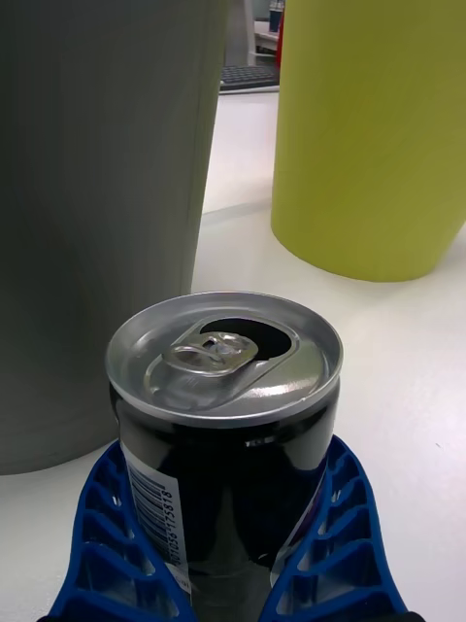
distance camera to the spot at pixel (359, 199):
0.257 m
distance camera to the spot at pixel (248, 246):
0.324 m
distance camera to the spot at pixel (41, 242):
0.096 m
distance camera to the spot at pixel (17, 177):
0.083 m
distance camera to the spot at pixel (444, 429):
0.198 m
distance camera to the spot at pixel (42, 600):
0.131 m
